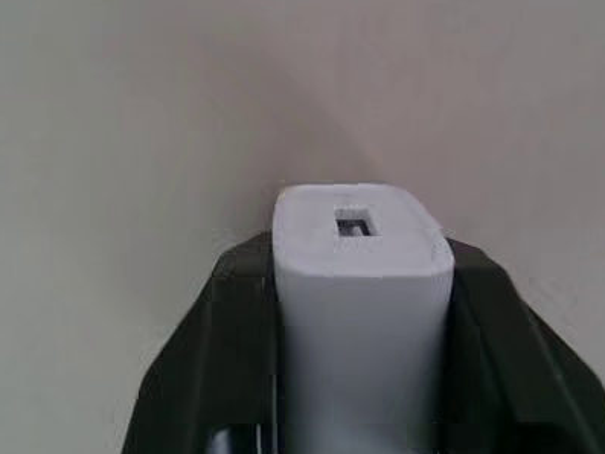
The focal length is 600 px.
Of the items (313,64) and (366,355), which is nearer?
(366,355)

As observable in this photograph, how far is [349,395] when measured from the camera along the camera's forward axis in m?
0.075

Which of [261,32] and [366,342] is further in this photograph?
[261,32]

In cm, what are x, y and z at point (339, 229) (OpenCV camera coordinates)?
(0.5, 0.0, 8.8)

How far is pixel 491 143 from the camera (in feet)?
0.354

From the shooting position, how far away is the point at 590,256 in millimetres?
117

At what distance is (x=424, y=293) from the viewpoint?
2.87 inches

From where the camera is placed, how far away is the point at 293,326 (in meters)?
0.074

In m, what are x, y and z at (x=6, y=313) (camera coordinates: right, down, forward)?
(-0.056, 0.016, 0.113)

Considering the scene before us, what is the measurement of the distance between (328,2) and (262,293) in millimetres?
52

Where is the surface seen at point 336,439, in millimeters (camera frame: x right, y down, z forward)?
(4, 27, 78)

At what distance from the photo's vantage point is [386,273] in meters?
0.073

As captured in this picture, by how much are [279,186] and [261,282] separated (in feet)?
0.110

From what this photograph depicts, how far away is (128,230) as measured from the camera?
0.108 meters

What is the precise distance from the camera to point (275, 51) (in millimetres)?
100

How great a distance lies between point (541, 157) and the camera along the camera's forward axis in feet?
0.359

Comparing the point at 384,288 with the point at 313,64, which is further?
the point at 313,64

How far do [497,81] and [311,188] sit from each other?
0.125ft
